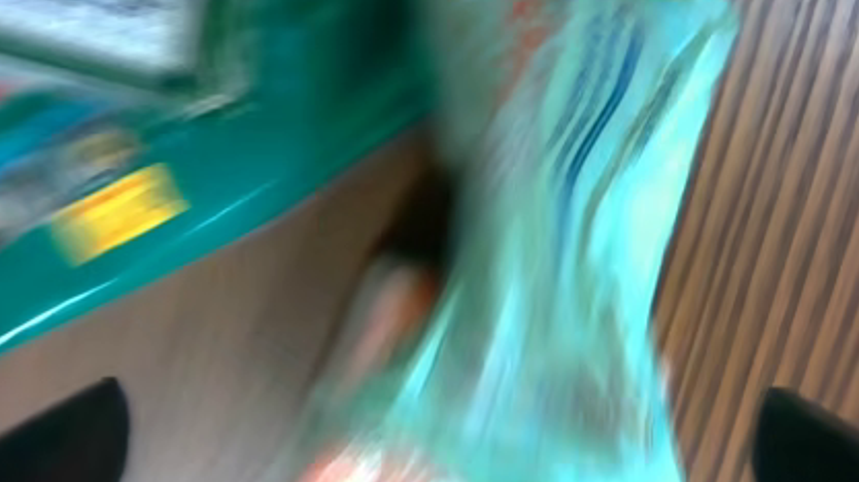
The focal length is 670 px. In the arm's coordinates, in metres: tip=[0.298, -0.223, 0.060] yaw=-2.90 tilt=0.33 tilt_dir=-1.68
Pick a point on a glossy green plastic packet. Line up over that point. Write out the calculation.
Glossy green plastic packet: at (495, 441)
Where the gripper would land: (408, 282)
Error right in the image ≈ 0.016 m
Error up in the image ≈ -0.024 m
Image right, in the arm's axes = (cos(yaw), sin(yaw)) = (cos(-2.90), sin(-2.90)) = (-0.971, -0.239)
Image up, in the arm's axes = (-sin(yaw), cos(yaw)) = (0.239, -0.971)
Move = error right × image right + error up × image up = 0.016 × (-0.971, -0.239) + (-0.024) × (0.239, -0.971) = (-0.021, 0.019) m
New position = tip + move = (0.298, -0.223) + (-0.021, 0.019) = (0.277, -0.204) m
Length of the move = √((-0.021)² + 0.019²) = 0.028 m
Lined up before the move (within 0.02 m)? 0.028 ≥ 0.02, so no
